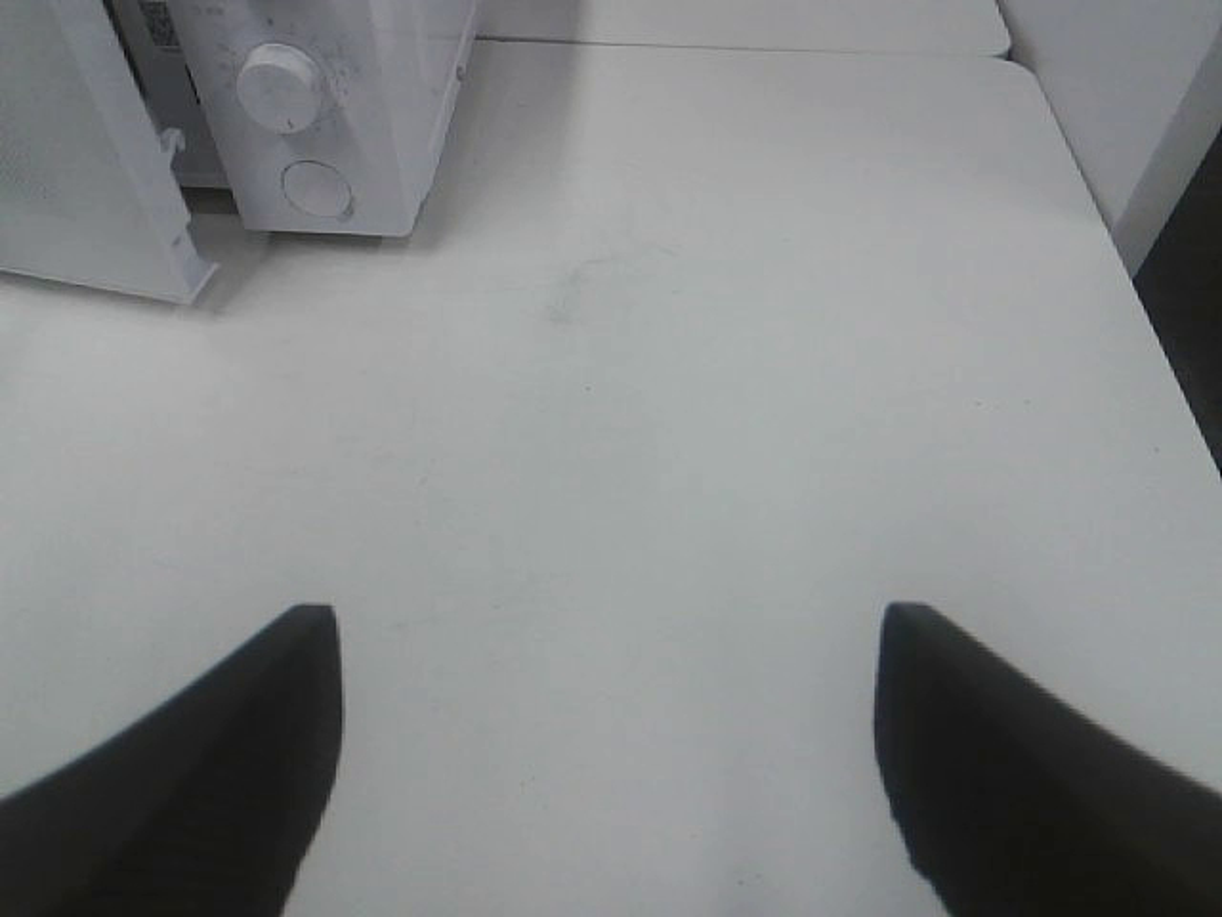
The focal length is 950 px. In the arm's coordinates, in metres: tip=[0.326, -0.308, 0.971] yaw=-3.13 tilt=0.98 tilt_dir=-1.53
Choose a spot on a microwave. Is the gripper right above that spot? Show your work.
Microwave: pixel (365, 98)
Spot straight below the gripper: below the image
Gap right in the image ≈ -0.118 m
Gap up in the image ≈ 0.347 m
Image right, in the arm's axes = (cos(yaw), sin(yaw)) = (cos(-3.13), sin(-3.13)) = (-1.000, -0.012)
Image up, in the arm's axes = (-sin(yaw), cos(yaw)) = (0.012, -1.000)
Move = gap right × image right + gap up × image up = -0.118 × (-1.000, -0.012) + 0.347 × (0.012, -1.000) = (0.122, -0.346) m
New position = tip + move = (0.326, -0.308) + (0.122, -0.346) = (0.448, -0.654) m
Length of the move = √(0.122² + (-0.346)²) = 0.367 m
Lined up (within 0.02 m)? 0.367 ≥ 0.02, so no
